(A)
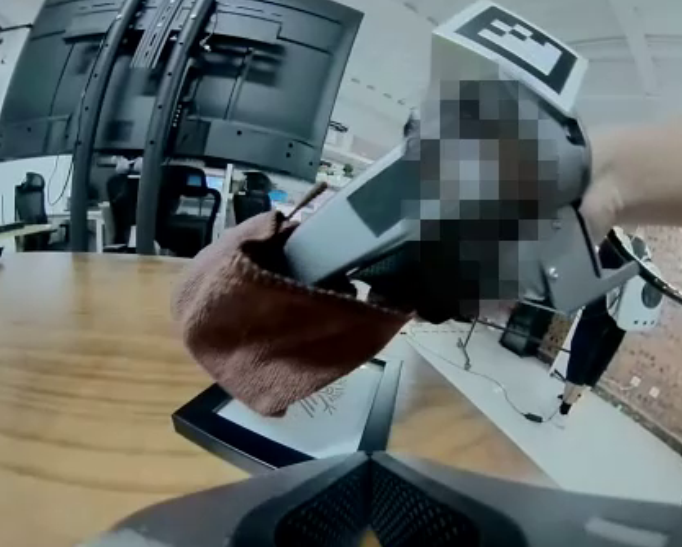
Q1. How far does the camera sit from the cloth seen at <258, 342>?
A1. 0.103 m

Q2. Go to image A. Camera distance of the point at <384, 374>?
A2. 0.196 m

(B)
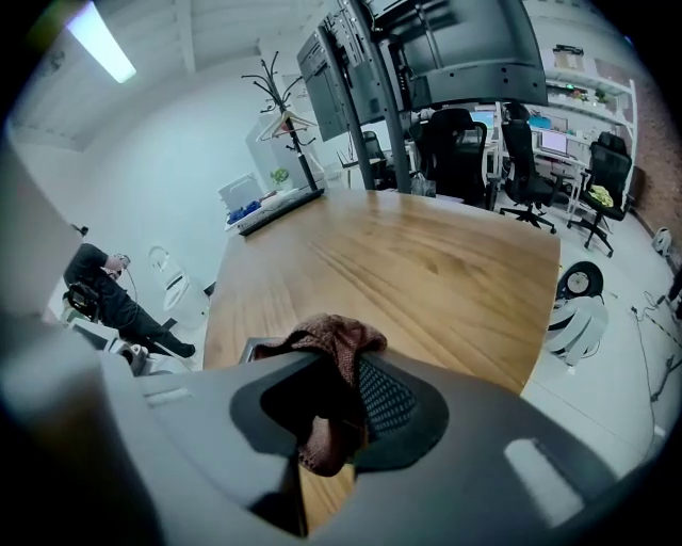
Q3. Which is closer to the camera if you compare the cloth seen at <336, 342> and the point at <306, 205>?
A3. The cloth seen at <336, 342>

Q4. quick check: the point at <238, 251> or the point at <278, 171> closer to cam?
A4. The point at <238, 251>

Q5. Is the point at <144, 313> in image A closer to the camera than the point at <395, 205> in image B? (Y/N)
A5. Y

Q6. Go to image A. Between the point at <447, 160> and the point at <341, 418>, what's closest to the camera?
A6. The point at <447, 160>

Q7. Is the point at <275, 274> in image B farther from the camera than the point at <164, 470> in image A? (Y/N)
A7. Y

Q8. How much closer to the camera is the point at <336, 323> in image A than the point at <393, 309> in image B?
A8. 0.073 m

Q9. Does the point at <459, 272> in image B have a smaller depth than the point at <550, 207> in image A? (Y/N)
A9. N

